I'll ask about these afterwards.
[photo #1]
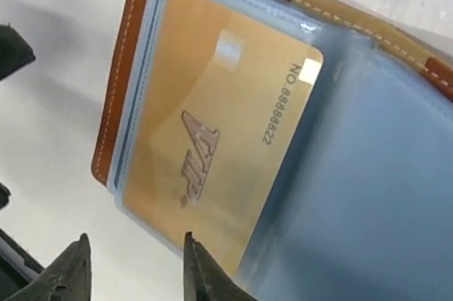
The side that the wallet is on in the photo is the right.
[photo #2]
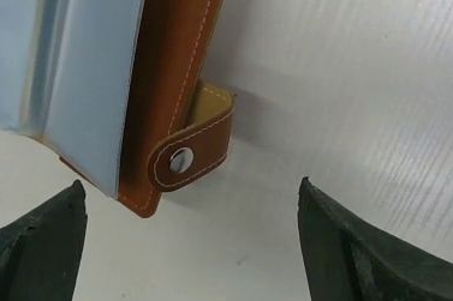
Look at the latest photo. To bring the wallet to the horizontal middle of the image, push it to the right.
